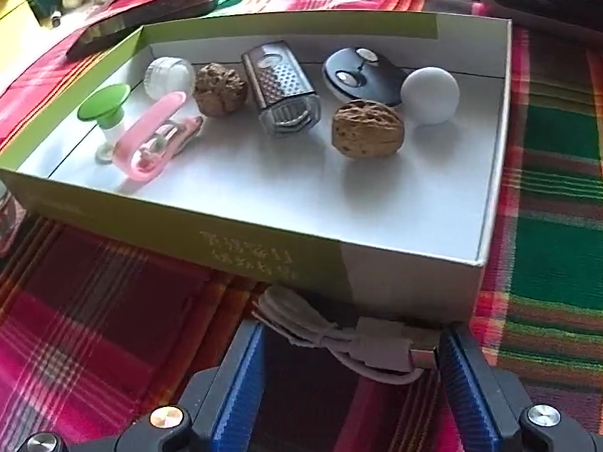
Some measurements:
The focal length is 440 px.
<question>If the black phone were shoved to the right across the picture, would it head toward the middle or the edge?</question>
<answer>the middle</answer>
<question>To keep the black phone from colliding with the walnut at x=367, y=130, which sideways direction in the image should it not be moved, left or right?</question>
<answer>right</answer>
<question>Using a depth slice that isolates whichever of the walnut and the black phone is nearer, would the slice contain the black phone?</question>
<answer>no</answer>
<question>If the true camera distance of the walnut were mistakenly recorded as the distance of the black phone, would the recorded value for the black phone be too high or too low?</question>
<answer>too low</answer>
